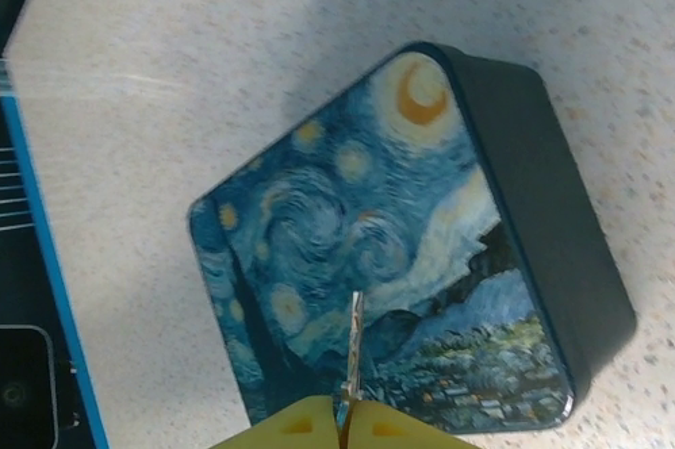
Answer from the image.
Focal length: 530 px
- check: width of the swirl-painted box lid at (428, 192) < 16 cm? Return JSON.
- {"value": true}
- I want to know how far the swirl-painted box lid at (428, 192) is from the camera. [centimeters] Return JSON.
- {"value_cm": 17.5}
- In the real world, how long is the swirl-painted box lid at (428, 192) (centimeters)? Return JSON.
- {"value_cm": 18.2}
